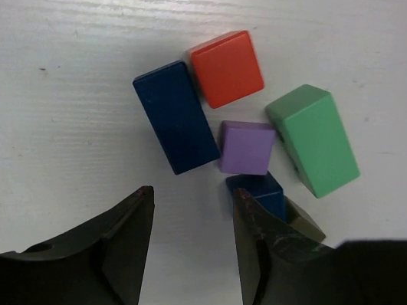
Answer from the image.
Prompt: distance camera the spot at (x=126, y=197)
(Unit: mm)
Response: 125 millimetres

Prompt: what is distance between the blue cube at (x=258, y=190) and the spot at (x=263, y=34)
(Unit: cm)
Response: 9.0 centimetres

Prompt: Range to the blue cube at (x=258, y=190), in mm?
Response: 179 millimetres

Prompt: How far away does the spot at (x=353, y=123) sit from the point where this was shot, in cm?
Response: 20.0 centimetres

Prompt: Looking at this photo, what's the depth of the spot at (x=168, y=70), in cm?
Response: 15.8 centimetres

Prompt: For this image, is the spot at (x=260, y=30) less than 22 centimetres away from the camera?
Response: Yes

